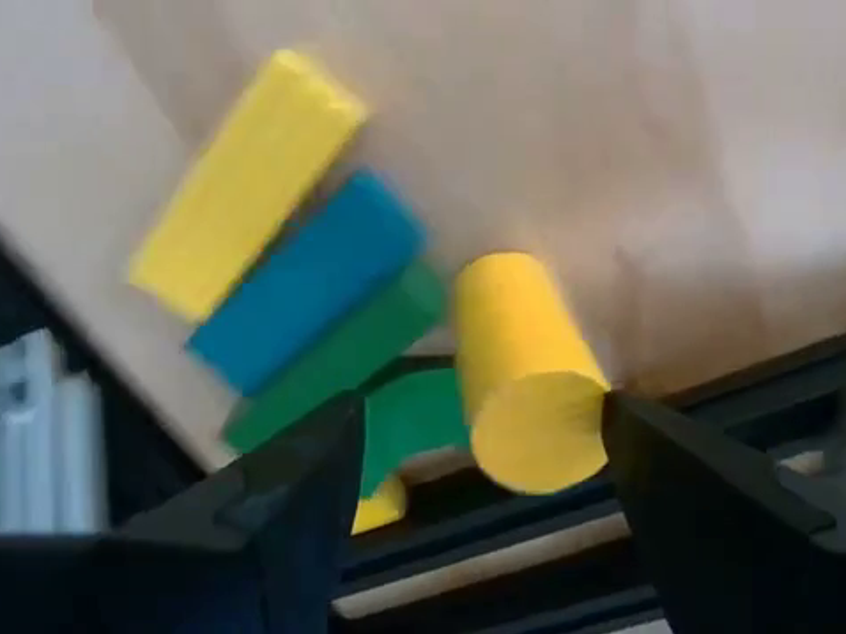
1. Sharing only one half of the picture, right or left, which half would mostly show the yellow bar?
left
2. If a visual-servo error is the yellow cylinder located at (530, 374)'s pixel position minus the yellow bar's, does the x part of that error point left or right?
right
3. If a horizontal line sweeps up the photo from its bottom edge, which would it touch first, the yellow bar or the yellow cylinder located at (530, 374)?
the yellow cylinder
